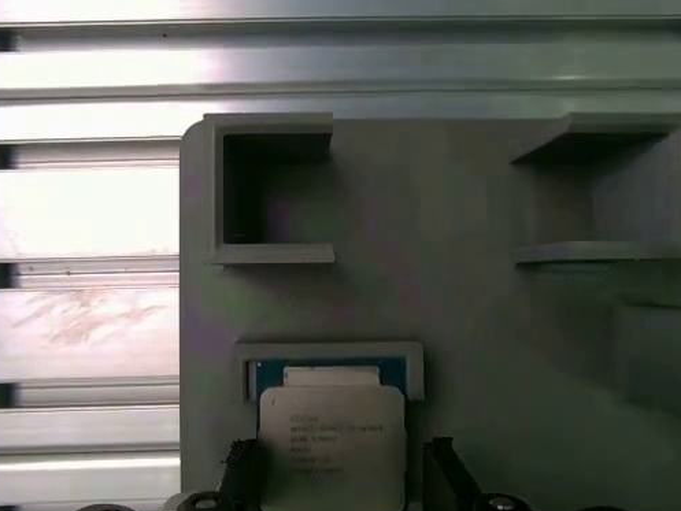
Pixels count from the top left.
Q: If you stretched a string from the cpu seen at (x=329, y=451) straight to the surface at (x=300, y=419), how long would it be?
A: 12 millimeters.
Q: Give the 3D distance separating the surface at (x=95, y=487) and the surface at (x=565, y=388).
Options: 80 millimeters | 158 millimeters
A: 158 millimeters
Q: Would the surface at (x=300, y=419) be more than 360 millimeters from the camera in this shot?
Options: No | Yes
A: No
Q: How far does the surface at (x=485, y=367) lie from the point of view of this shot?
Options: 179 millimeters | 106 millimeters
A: 179 millimeters
